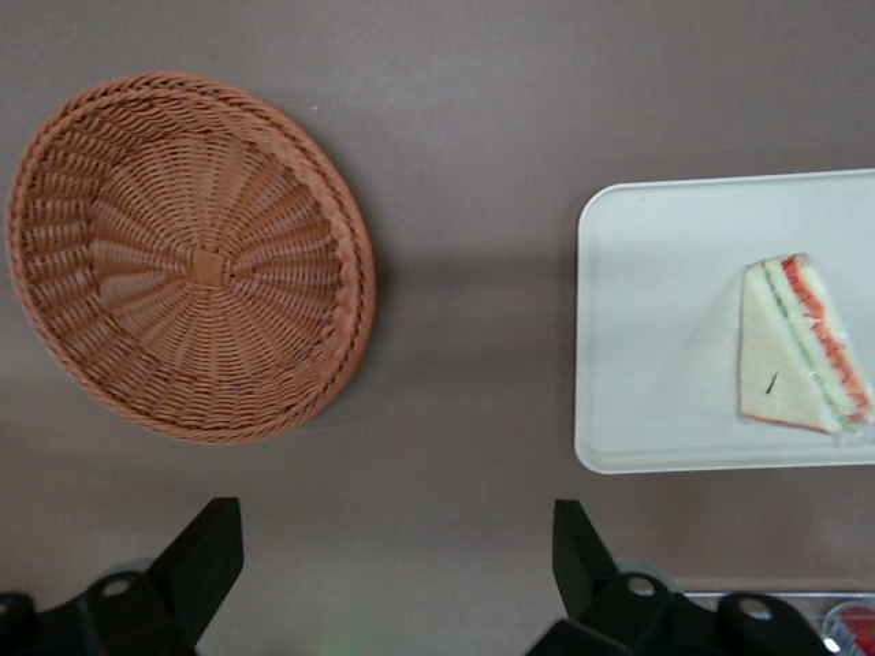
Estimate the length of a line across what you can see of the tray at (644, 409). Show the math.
True size ≈ 26.8 cm
Edge pixels: (725, 179), (725, 468)
Size in the image = 468 - 179 = 289 px
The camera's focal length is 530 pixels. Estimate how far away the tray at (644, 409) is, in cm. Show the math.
Distance from the camera = focal length * true size / size in the image = 530 * 26.8 / 289 = 49.1 cm
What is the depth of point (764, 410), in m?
0.453
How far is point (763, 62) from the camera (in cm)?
39.9
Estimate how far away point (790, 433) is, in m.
0.493
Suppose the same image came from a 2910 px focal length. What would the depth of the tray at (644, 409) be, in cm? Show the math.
Distance from the camera = focal length * true size / size in the image = 2910 * 26.8 / 289 = 269.9 cm
